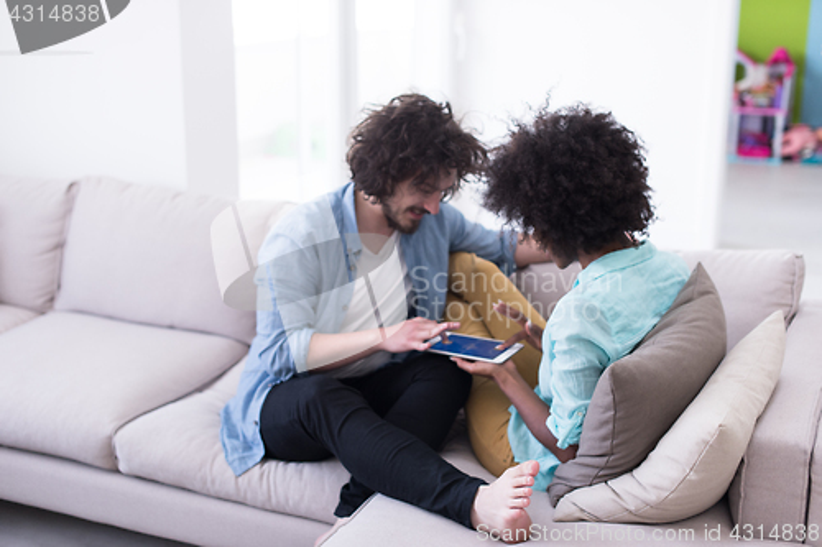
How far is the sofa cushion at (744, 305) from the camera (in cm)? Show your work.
Opposite edges: (679, 255), (801, 255)
Actual size ≈ 29.8 cm
Size in the image = 801 - 679 = 122 px
Focal length ≈ 690 px
Depth = focal length * actual size / size in the image = 690 * 29.8 / 122 = 168.5 cm
